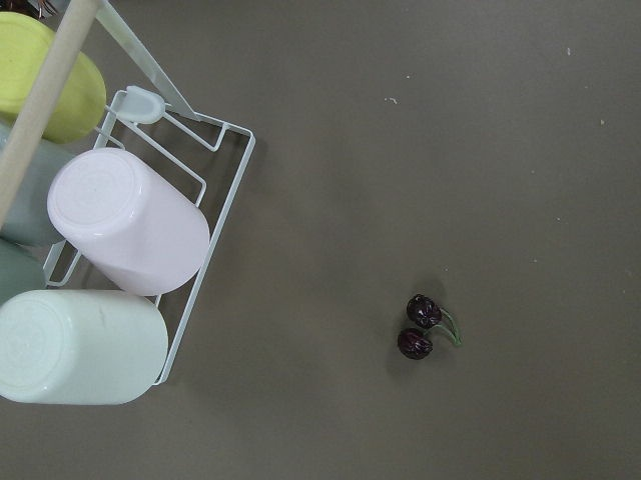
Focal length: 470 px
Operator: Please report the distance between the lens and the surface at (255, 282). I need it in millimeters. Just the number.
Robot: 395
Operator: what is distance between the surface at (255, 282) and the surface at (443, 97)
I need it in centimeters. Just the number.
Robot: 23.2
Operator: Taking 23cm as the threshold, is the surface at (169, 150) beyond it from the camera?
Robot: Yes.
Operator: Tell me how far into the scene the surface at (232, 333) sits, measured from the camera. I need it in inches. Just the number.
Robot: 15.3
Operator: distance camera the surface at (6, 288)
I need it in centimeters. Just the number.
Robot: 27.4
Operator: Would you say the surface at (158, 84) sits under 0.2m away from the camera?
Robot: No.
